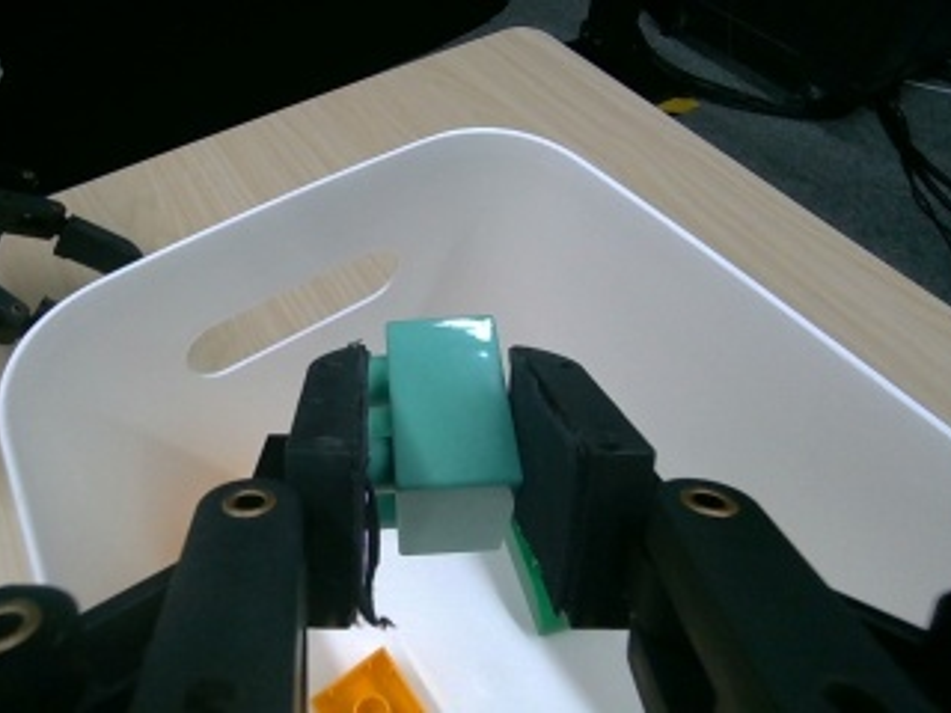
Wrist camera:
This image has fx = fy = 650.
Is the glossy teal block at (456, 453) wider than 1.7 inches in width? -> no
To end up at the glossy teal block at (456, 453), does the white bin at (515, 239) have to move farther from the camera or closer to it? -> closer
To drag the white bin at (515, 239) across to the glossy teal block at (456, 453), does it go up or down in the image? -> down
